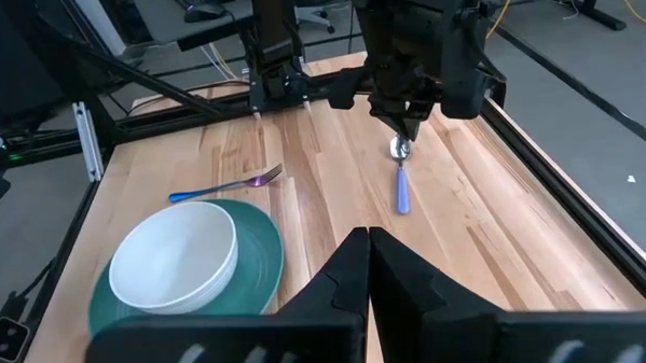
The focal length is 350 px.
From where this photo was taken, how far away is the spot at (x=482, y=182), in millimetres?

528 millimetres

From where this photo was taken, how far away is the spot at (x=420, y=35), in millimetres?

341 millimetres

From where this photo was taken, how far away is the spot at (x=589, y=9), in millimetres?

2894 millimetres

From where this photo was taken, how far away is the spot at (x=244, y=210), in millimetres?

530 millimetres

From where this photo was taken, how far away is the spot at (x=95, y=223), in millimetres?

597 millimetres

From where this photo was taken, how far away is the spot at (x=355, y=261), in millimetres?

80 millimetres

